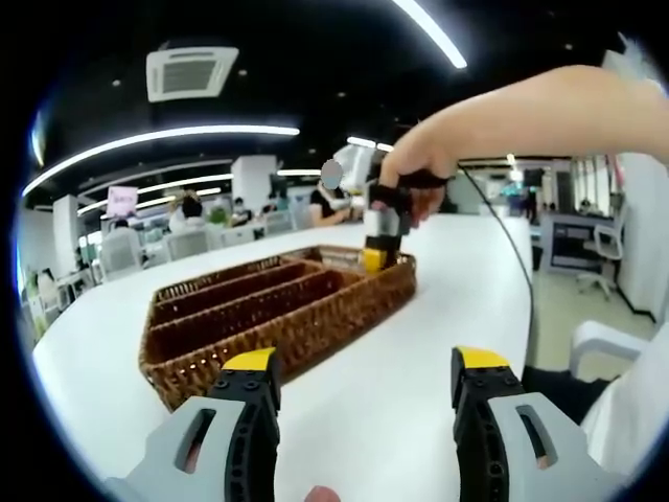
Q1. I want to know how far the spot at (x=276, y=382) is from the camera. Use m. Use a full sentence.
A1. The camera sees the spot at (x=276, y=382) at a depth of 0.096 m.

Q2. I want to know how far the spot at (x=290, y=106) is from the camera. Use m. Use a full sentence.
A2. The camera sees the spot at (x=290, y=106) at a depth of 2.684 m.

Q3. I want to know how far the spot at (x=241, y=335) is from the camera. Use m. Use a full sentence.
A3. The camera sees the spot at (x=241, y=335) at a depth of 0.139 m.

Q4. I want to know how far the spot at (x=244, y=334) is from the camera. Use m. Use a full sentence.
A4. The camera sees the spot at (x=244, y=334) at a depth of 0.140 m.

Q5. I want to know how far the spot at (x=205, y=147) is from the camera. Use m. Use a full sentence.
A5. The camera sees the spot at (x=205, y=147) at a depth of 3.135 m.

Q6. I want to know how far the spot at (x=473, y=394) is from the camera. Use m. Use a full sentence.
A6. The camera sees the spot at (x=473, y=394) at a depth of 0.065 m.

